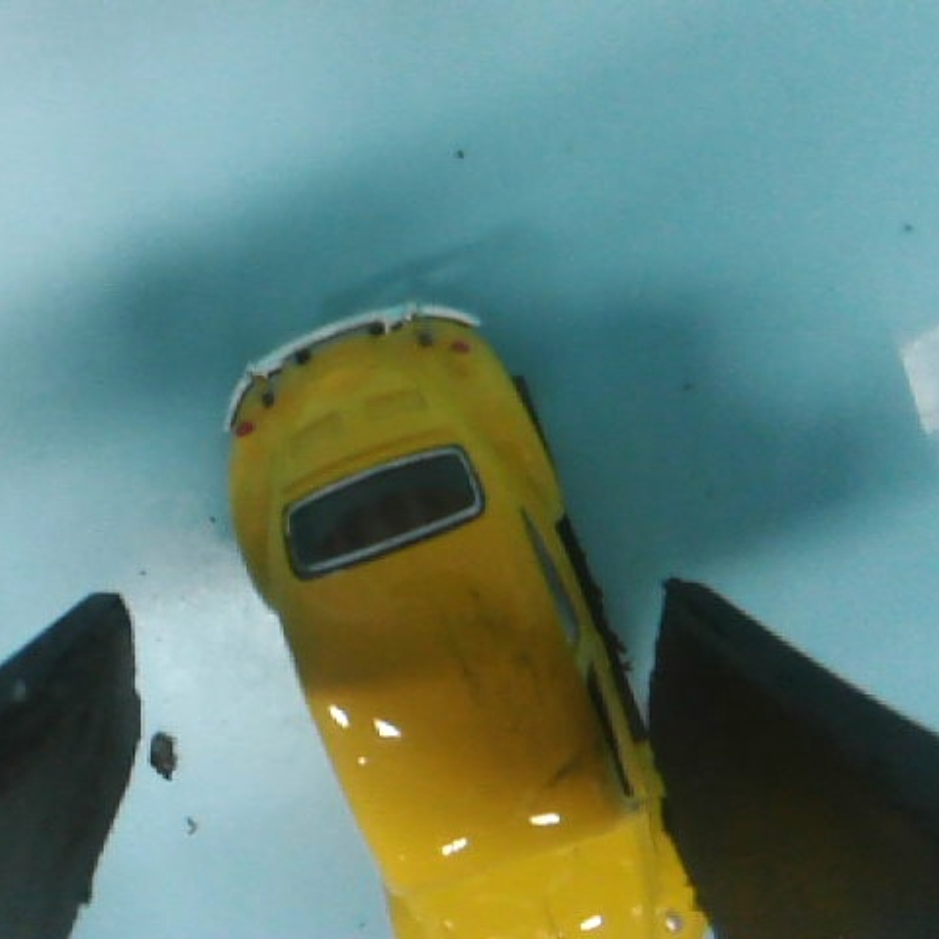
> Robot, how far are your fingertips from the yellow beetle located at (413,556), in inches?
0.7
